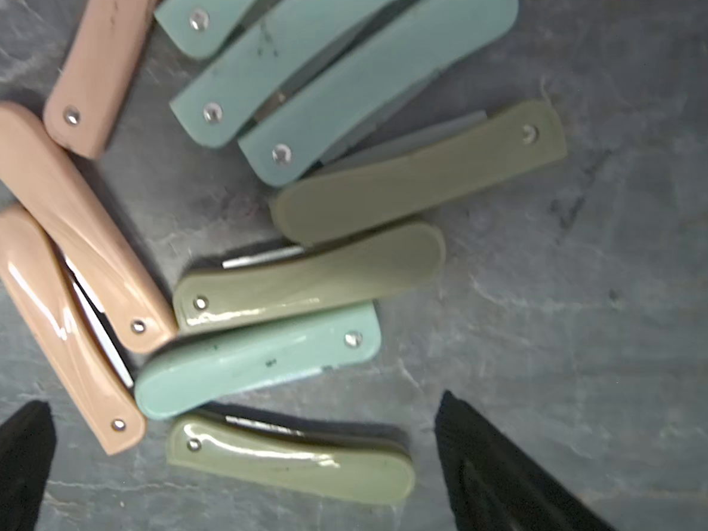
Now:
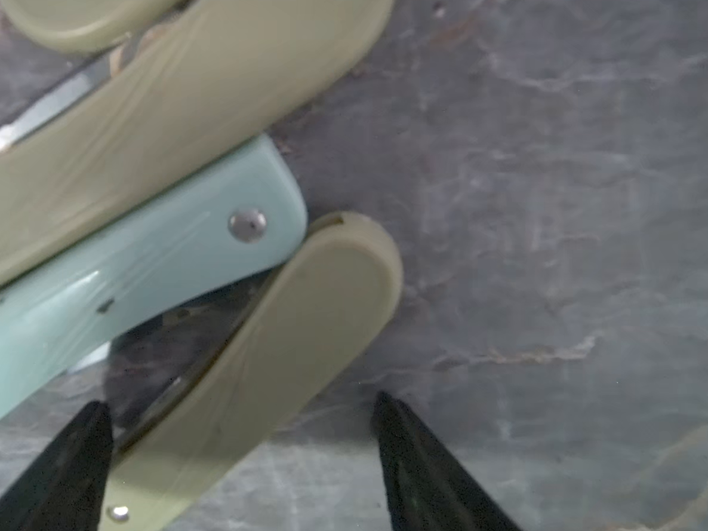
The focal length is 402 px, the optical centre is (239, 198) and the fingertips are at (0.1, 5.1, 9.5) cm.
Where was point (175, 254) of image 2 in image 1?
[314, 345]
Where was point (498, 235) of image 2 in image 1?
[464, 365]
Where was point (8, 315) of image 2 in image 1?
[217, 355]
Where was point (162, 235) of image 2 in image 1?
[310, 334]
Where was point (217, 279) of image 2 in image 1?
[331, 362]
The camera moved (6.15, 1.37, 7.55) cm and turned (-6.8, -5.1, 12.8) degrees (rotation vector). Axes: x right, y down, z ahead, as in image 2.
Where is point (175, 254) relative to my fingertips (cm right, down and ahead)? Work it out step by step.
Same point in image 1: (314, 345)
Lens distortion: small
With the camera's turn undone = (314, 345) rotated by (6.8, 5.1, -12.8) degrees = (374, 272)
Parallax in x = 374 - 175 = 199 px
Pixels from centre = 374 - 239 = 135 px
Depth = (focal length × move right - pixels from centre × move ahead) / parallax = (402 × 6.15 - 135 × 7.55) / 199 = (2472.3 - 1019.25) / 199 = 1453.05 / 199 = 7.3 cm
Right of the camera = (x - centre x) × depth / focal length = (175 - 239) × 7.3 / 402 = -1.2 cm
Down from the camera = (y - centre y) × depth / focal length = (254 - 198) × 7.3 / 402 = 1.0 cm
Offset = (right, down, depth) - fingertips = (-1.2, 1.0, 7.3) - (0.1, 5.1, 9.5) = (-1.3, -4.1, -2.2) cm
Is that point where the fingertips would close? no
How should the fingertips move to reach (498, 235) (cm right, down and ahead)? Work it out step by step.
Same point in image 1: (464, 365)
Lens distortion: small
With the camera's turn undone = (464, 365) rotated by (6.8, 5.1, -12.8) degrees = (532, 262)
Parallax in x = 532 - 498 = 34 px
Pixels from centre = 532 - 239 = 293 px
Depth = (focal length × move right - pixels from centre × move ahead) / parallax = (402 × 6.15 - 293 × 7.55) / 34 = (2472.3 - 2212.15) / 34 = 260.15 / 34 = 7.7 cm
Right of the camera = (x - centre x) × depth / focal length = (498 - 239) × 7.7 / 402 = 5.0 cm
Down from the camera = (y - centre y) × depth / focal length = (235 - 198) × 7.7 / 402 = 0.7 cm
Offset = (right, down, depth) - fingertips = (5.0, 0.7, 7.7) - (0.1, 5.1, 9.5) = (4.9, -4.4, -1.8) cm
Is that point where the fingertips would close? no
